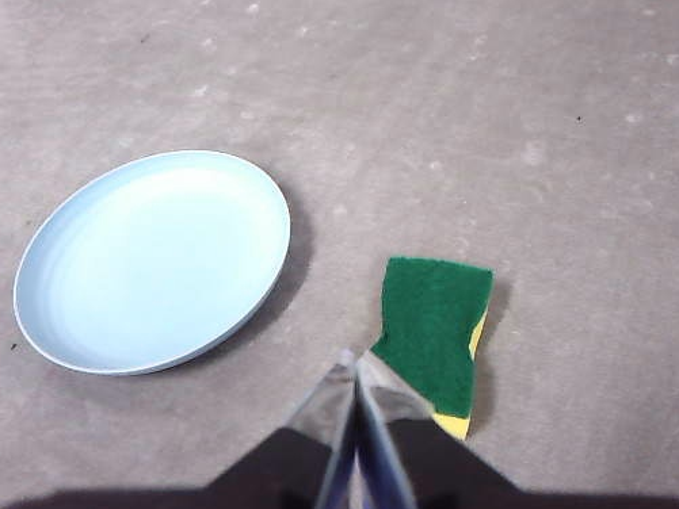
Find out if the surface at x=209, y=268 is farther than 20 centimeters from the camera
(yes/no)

yes

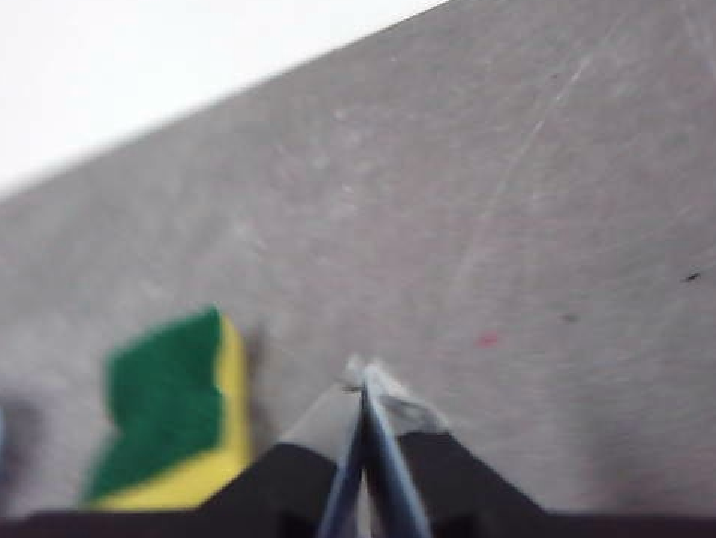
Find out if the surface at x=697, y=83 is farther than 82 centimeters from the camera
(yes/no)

no

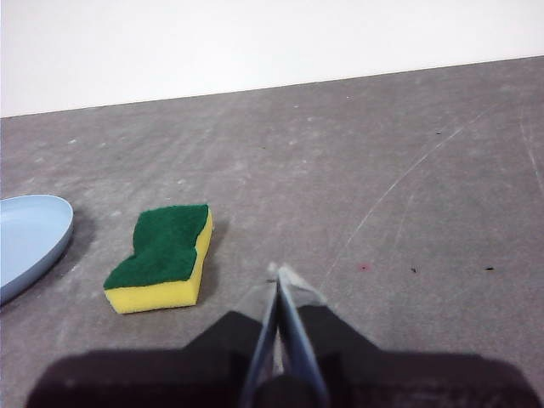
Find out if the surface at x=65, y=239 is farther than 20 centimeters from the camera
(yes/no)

yes

